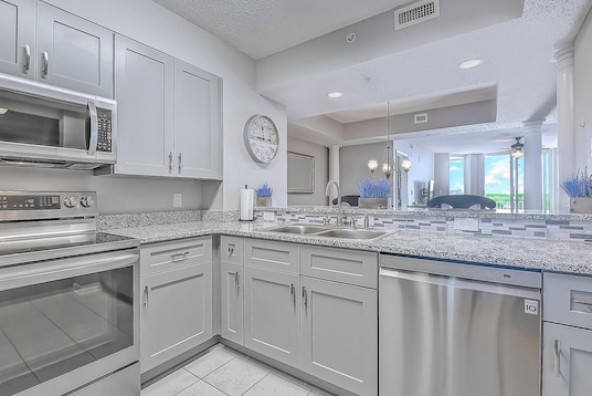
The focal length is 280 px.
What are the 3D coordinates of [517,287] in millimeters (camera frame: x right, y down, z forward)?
(903, 363, 1180)

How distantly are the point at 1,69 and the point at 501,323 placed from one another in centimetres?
261

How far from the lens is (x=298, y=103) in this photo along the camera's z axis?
3372 millimetres

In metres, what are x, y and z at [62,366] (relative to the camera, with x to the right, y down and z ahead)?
(-1.12, 0.81, 1.33)

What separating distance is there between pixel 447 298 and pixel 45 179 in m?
2.36

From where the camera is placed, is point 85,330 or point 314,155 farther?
point 314,155

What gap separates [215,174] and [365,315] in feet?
5.68

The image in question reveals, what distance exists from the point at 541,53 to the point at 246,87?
248 cm

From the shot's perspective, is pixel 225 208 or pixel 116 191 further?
pixel 225 208

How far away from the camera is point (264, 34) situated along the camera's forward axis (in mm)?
2559

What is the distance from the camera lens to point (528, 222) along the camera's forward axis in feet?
5.47

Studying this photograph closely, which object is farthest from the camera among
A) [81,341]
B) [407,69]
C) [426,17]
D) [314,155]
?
[314,155]

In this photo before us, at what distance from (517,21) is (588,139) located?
2.82 feet

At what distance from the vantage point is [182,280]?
1.94 m

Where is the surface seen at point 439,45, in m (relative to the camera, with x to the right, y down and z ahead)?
(1.03, -1.10, 2.08)

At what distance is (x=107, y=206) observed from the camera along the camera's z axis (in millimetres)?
2052

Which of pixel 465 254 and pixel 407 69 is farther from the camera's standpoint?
pixel 407 69

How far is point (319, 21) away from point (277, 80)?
2.26 ft

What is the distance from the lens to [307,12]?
88.4 inches

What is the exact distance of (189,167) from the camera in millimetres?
2322

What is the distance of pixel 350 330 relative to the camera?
5.20 feet

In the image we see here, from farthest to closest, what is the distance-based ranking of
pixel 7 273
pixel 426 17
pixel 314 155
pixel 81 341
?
pixel 314 155 → pixel 426 17 → pixel 81 341 → pixel 7 273

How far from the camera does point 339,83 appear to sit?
277 cm
